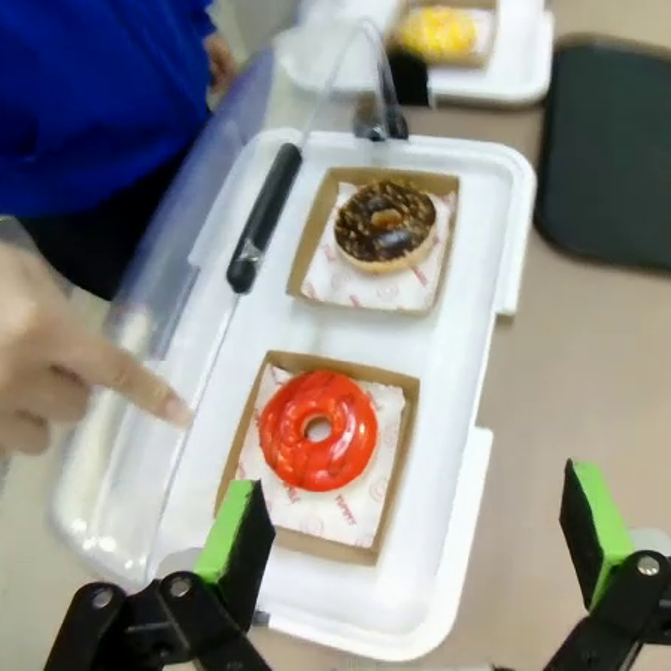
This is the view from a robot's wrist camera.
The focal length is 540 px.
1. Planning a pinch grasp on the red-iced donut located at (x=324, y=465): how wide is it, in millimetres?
90 mm.
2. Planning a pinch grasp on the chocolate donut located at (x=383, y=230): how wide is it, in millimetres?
89 mm.
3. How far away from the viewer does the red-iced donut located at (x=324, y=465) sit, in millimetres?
380 mm.
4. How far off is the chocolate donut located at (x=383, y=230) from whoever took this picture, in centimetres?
46.7 cm.
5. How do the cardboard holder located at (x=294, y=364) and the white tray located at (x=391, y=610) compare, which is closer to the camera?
The white tray.
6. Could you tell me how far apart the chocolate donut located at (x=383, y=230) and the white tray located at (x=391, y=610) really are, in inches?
12.2 in.
